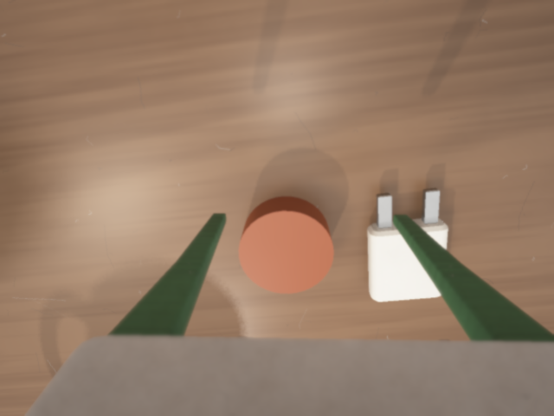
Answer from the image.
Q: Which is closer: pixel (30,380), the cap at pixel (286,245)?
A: cap at pixel (286,245)
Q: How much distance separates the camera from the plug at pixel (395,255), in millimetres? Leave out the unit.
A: 167
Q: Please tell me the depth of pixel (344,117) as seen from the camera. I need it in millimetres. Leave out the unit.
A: 155
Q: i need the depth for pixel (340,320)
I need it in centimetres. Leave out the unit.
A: 20.1
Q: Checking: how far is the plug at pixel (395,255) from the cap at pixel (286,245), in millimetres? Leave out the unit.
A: 55
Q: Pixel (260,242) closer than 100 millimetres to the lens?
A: Nope
